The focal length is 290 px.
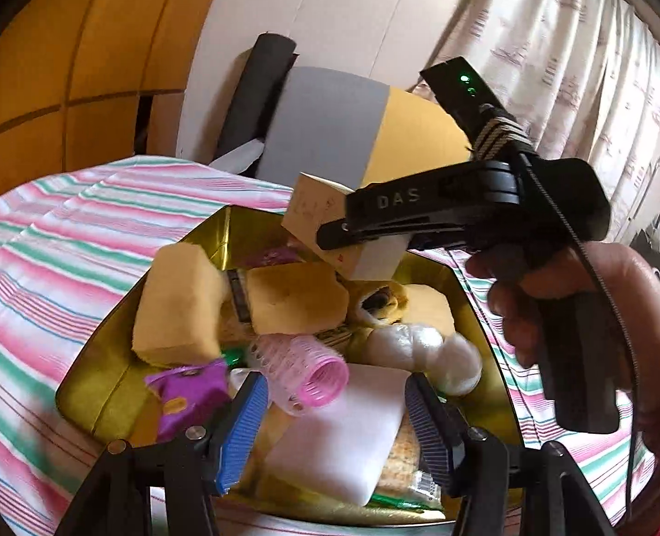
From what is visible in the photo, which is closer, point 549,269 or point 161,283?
point 549,269

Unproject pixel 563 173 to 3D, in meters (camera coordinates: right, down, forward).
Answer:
(0.095, -0.043, 0.083)

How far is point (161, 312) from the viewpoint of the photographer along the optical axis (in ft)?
0.487

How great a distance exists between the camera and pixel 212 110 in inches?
42.84

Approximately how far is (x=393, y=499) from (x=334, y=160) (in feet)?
3.248

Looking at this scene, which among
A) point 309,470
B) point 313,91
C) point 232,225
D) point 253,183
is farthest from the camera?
point 313,91

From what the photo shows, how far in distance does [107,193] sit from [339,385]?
473mm

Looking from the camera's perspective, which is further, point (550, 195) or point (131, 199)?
point (131, 199)

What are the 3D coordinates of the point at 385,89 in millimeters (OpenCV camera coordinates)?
(200, -673, 900)

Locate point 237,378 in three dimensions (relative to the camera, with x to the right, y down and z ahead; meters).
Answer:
(-0.054, 0.063, 0.150)

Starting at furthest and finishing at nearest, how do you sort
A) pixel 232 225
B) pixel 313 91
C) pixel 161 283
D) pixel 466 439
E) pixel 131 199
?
pixel 313 91, pixel 131 199, pixel 232 225, pixel 161 283, pixel 466 439

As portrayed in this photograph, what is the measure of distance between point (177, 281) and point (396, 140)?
0.969m

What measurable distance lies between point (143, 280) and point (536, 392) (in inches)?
16.24

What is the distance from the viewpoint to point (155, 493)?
95mm

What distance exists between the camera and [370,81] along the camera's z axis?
89.2cm

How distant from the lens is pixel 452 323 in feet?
0.812

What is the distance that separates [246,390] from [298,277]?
103 millimetres

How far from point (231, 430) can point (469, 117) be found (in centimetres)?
17.2

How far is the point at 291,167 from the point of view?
965 mm

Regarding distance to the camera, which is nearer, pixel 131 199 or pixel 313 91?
pixel 131 199

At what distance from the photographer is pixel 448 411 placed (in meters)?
0.081

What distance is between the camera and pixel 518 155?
100 mm

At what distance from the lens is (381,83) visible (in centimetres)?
89.9
